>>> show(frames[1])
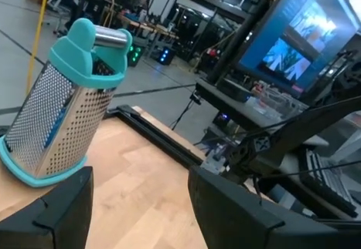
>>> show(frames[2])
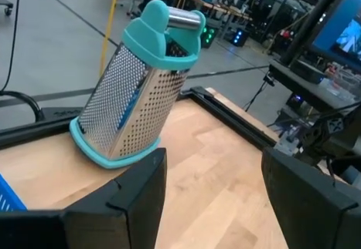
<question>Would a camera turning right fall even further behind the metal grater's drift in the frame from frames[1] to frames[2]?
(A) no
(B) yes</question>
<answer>A</answer>
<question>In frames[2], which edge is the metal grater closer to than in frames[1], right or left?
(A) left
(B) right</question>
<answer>B</answer>
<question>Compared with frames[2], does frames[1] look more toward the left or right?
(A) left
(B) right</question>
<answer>B</answer>
